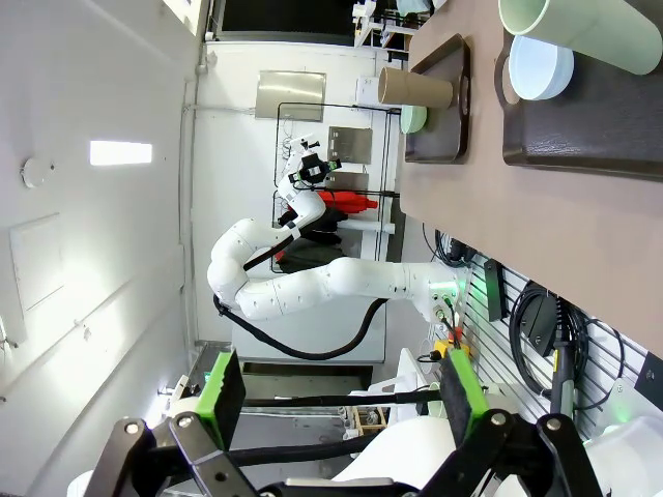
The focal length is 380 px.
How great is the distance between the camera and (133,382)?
2800 millimetres

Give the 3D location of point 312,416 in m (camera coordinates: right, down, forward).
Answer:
(-0.238, 1.568, 3.455)

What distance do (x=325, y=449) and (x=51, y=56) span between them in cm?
239.5

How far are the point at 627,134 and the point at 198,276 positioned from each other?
4731 mm

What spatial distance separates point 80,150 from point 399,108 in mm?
3415

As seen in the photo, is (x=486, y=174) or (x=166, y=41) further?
(x=166, y=41)

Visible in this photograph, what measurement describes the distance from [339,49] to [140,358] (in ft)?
12.978

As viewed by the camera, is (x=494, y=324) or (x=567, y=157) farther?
(x=494, y=324)

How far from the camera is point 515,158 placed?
50.9cm

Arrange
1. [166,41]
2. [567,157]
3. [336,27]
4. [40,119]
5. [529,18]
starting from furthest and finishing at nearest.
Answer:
[336,27] > [166,41] > [40,119] > [567,157] > [529,18]

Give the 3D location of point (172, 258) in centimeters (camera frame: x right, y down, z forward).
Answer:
(-175.1, 1.5, 375.2)

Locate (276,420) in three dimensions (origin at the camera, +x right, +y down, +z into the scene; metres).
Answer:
(-0.582, 1.578, 3.351)

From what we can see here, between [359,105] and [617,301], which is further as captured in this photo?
[359,105]

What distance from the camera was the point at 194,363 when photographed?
14.374ft

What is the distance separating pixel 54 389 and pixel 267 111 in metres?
3.598

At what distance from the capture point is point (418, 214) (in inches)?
40.48

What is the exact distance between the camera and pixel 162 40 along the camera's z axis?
2894mm

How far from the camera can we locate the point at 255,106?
4.097 meters

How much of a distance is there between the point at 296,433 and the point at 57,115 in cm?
324.7

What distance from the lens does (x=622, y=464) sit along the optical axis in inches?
11.19

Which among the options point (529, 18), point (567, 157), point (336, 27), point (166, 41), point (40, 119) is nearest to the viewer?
point (529, 18)

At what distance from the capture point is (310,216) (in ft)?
3.826

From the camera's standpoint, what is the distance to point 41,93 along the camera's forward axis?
4.873ft
